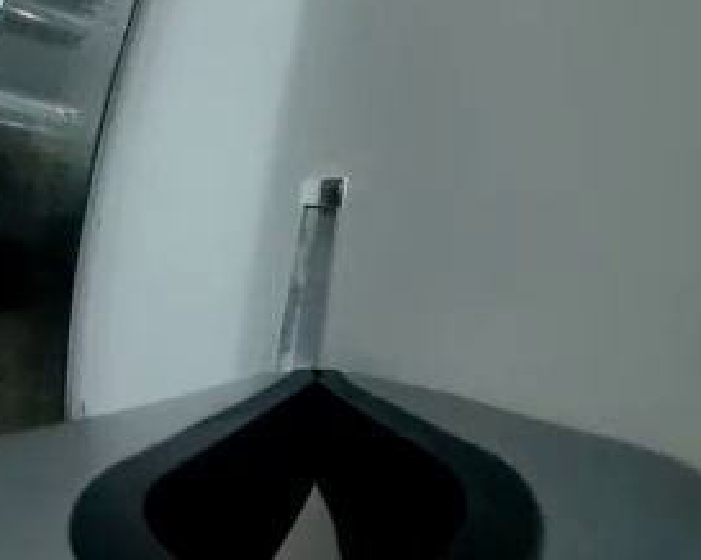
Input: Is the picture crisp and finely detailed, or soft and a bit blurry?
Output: The picture is soft and a bit blurry.
Input: Could you estimate how far the spot at (319,265) is from the camera? Tell me briefly.
Output: Roughly 15.1 centimeters from the viewpoint.
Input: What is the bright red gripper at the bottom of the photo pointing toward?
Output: The gripper at the bottom is black and dark grey, not bright red, and it points toward a narrow upright strip on a pale surface.
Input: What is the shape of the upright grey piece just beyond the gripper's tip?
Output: Long, narrow and straight
